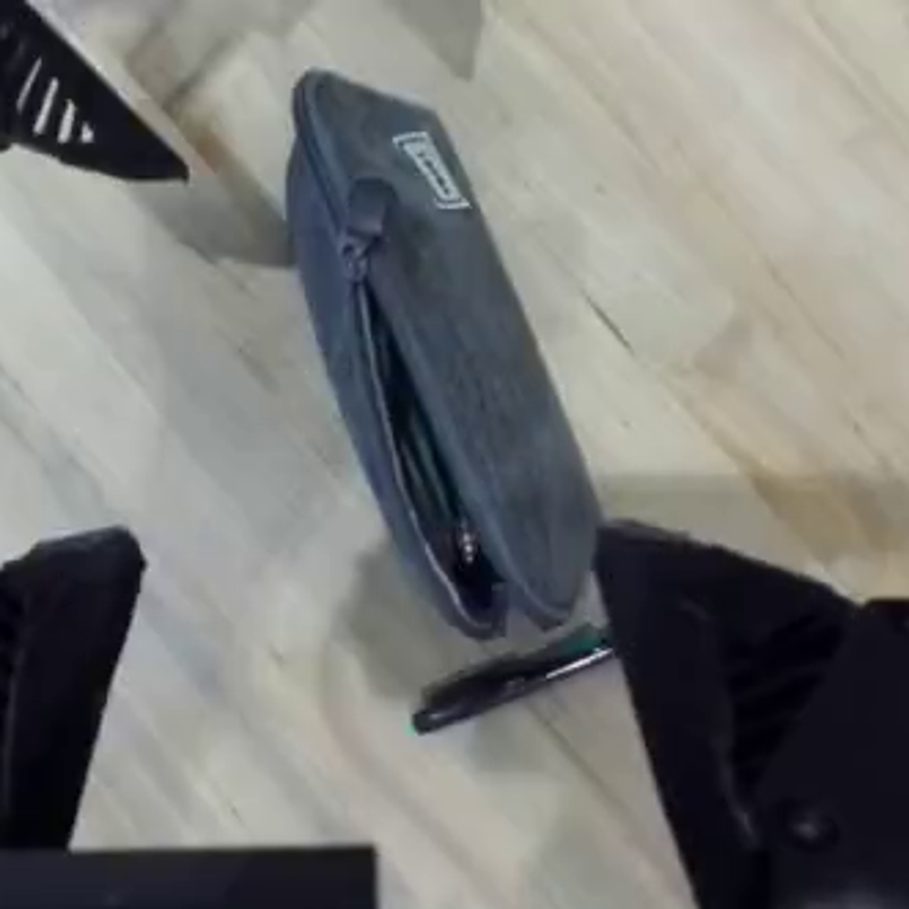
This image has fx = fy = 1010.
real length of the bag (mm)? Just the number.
227

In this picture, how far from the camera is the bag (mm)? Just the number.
365

